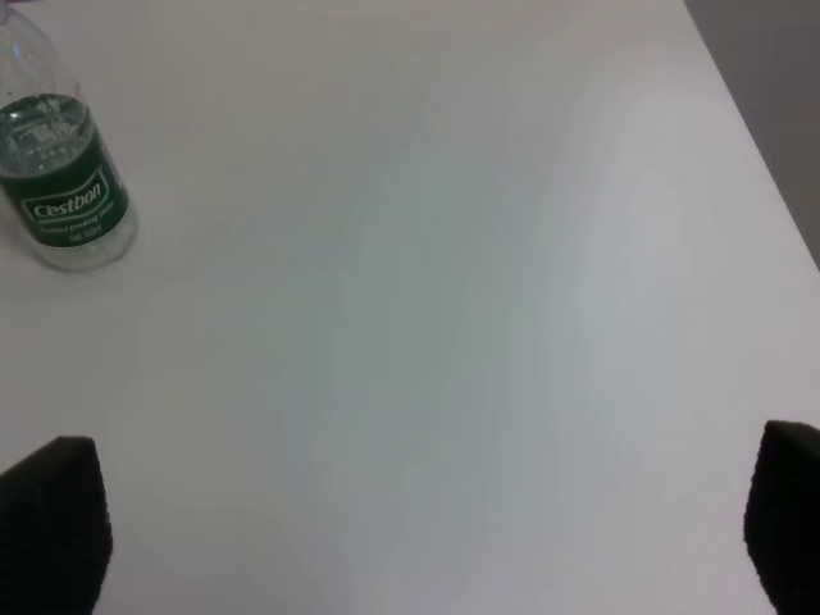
<question>How far left/right must the TCP travel to sit in line with the bottle? Reply in plain English.</question>
<answer>Roughly 12.4 cm to the left.</answer>
<question>What's the forward offset of the bottle from the fingertips along the tool axis? Reply in plain English.</question>
<answer>18.5 cm along the approach axis.</answer>
